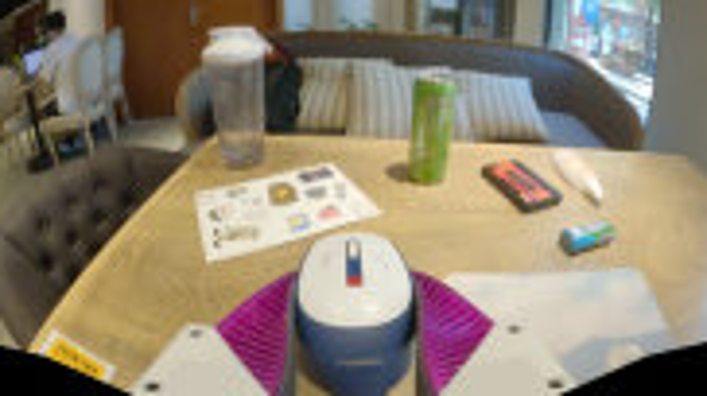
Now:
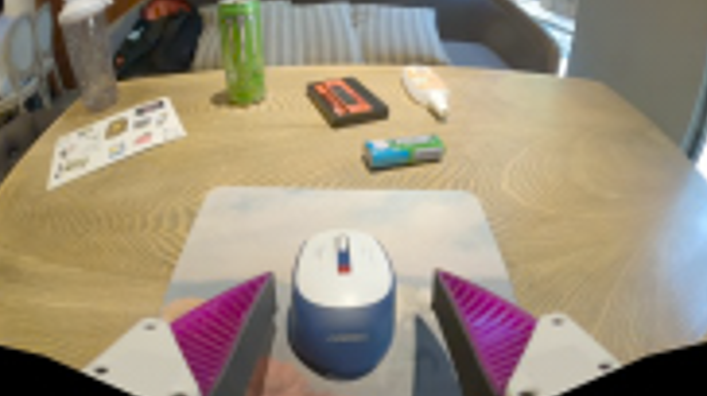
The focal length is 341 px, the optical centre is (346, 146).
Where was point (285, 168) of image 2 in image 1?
[502, 255]
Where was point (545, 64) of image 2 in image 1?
[631, 137]
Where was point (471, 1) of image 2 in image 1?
[563, 72]
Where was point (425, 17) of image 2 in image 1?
[523, 87]
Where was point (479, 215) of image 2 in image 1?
[645, 286]
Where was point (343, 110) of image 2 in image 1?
[529, 197]
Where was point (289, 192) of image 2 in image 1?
[517, 278]
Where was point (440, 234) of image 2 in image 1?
[628, 303]
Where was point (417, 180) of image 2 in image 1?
[602, 261]
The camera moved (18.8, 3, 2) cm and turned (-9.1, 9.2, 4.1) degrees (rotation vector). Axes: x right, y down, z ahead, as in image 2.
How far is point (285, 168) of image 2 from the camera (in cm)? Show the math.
Match in image 1: (502, 255)
Lens distortion: too large to triangulate
Estimated depth ≈ 35.5 cm
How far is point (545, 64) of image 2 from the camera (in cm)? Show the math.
Match in image 1: (631, 137)
Lens distortion: too large to triangulate
Estimated depth ≈ 108.5 cm
